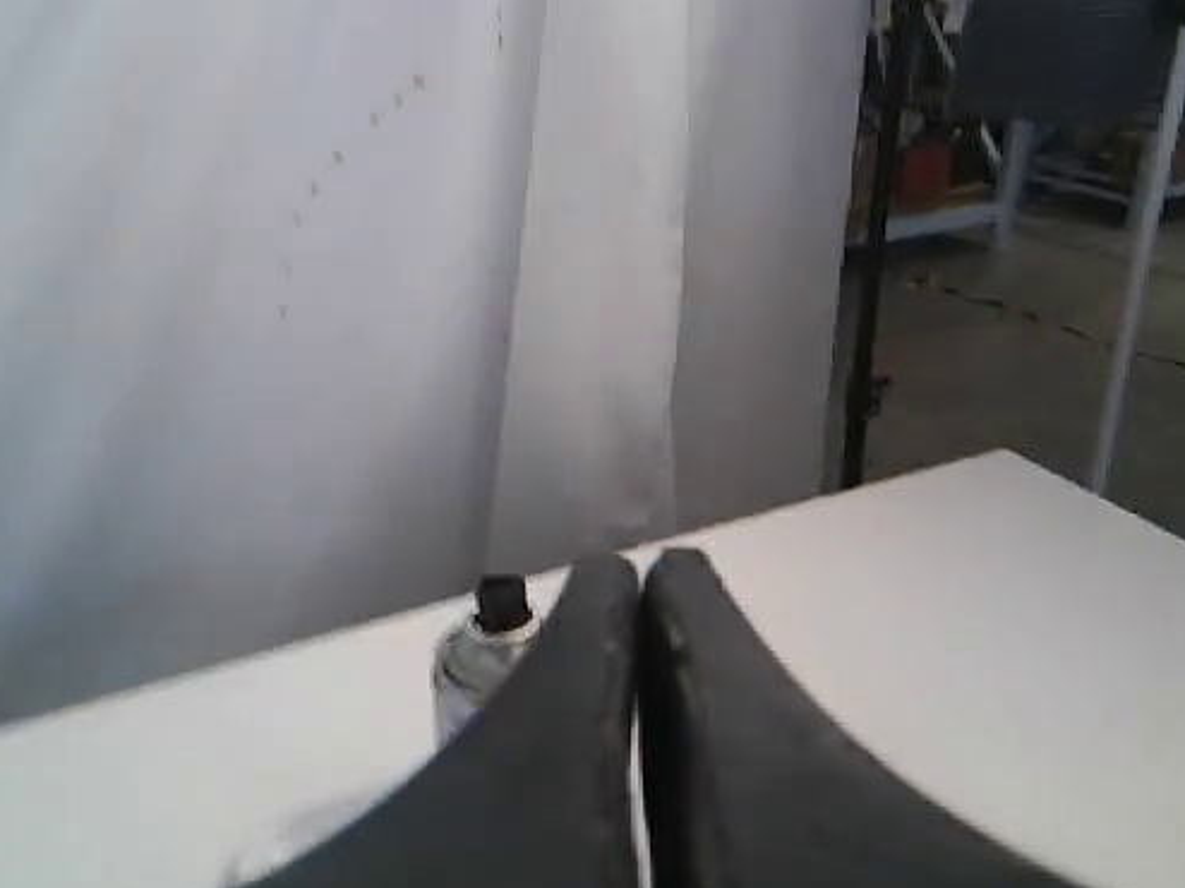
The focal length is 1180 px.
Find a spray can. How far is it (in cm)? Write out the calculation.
Location: (483, 663)
Edges: (435, 717), (525, 584)
Size in pixels = √((525 - 435)² + (717 - 584)²) = 161 px
Actual size ≈ 6.6 cm
Depth = focal length · actual size / size in pixels = 1180 · 6.6 / 161 = 48.4 cm
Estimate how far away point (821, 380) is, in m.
1.216
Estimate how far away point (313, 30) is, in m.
0.792
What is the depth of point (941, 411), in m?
2.882
